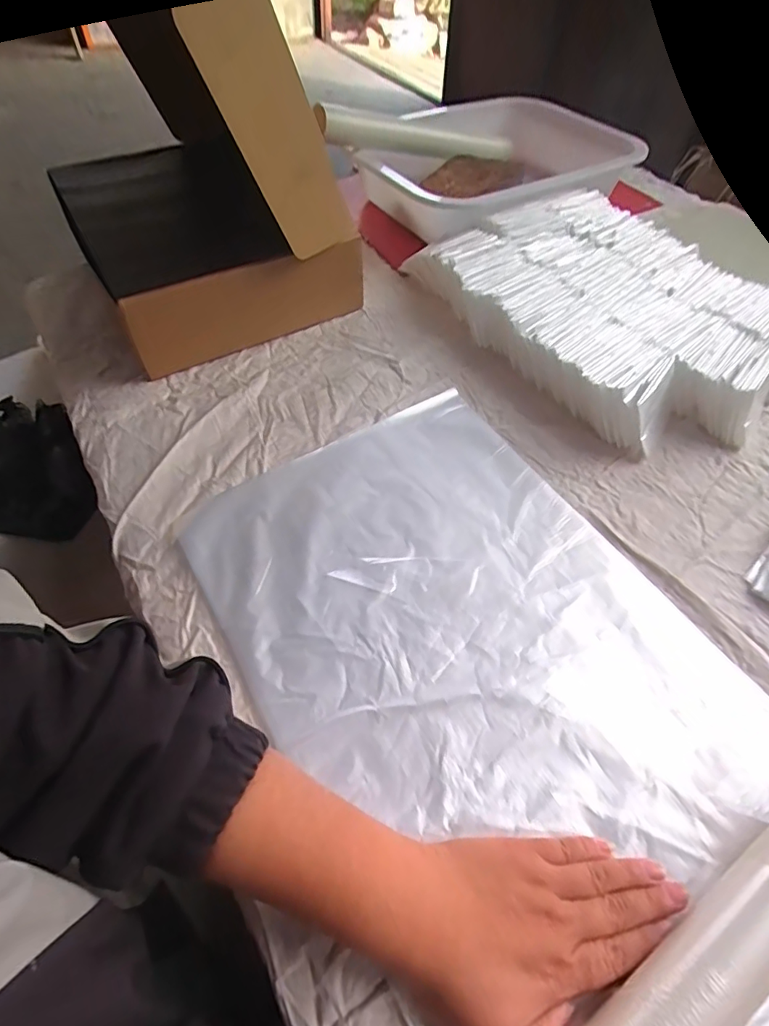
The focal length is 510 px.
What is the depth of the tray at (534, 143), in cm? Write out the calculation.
Edge pixels: (366, 199), (595, 120)
True size ≈ 34.3 cm
Size in pixels = √((595 - 366)² + (199 - 120)²) = 242 px
Distance from the camera = focal length · true size / size in pixels = 510 · 34.3 / 242 = 72.3 cm
